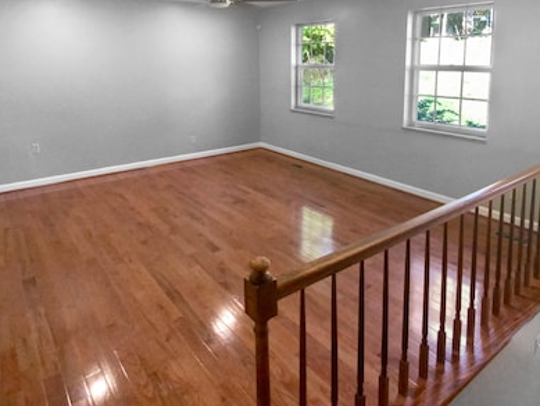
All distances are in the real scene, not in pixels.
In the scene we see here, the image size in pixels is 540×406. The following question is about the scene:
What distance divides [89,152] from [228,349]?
14.5ft

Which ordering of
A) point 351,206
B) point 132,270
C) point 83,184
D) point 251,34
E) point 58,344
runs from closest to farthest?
1. point 58,344
2. point 132,270
3. point 351,206
4. point 83,184
5. point 251,34

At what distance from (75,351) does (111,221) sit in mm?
2088

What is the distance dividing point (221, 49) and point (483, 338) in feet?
18.8

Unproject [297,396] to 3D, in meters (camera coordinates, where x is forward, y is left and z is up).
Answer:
(2.26, -0.14, -0.95)

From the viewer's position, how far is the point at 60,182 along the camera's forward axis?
5.98m

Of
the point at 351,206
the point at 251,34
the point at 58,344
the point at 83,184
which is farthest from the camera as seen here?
the point at 251,34

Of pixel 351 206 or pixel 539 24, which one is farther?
pixel 351 206

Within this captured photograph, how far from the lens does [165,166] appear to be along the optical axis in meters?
6.70

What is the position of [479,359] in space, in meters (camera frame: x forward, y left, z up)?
(2.42, -1.13, -0.83)

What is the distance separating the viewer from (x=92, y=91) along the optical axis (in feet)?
19.6

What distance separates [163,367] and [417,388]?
1.32 m

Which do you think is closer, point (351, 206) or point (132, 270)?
point (132, 270)

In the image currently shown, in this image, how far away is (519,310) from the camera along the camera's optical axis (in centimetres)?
288

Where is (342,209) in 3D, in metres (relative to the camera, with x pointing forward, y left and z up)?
(4.81, -0.78, -0.06)

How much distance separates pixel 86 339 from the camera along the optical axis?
2739 mm

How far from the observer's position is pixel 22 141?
5.64 m

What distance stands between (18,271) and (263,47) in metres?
5.13

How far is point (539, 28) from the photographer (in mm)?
3745

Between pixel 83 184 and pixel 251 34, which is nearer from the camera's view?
pixel 83 184

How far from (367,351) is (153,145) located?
497 cm

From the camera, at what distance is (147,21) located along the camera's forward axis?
6.20 m

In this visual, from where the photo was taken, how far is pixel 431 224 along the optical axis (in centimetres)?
206
